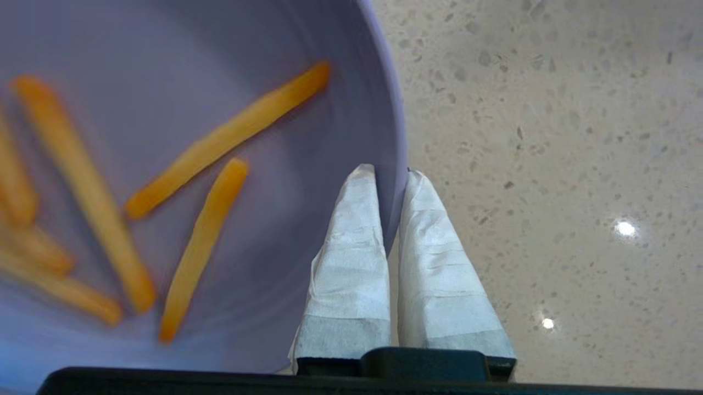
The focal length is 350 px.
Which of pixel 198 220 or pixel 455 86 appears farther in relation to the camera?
pixel 198 220

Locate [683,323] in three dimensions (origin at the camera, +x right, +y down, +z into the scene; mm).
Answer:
(184, 69, 194)

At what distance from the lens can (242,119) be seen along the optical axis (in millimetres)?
153

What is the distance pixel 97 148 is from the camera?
15.4 centimetres

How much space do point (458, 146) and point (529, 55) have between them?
0.041 meters

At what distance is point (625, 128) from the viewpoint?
0.143 metres

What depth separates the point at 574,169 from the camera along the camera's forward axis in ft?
0.489

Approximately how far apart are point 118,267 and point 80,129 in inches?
2.63

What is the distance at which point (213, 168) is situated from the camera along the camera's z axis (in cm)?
16.2

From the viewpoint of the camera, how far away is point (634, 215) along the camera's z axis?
161 millimetres

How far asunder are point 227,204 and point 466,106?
11.3 centimetres

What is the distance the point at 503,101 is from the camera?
0.135 meters

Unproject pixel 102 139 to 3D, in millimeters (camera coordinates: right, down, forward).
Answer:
(-110, -26, 153)

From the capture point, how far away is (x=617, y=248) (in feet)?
0.552

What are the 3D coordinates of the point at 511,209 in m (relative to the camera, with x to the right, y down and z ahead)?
(0.070, 0.005, 0.155)

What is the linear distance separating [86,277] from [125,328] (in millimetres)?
32

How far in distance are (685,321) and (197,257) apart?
0.867 ft

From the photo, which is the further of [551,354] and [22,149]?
[551,354]

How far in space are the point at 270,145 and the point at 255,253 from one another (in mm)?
54

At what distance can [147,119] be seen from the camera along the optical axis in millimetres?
152
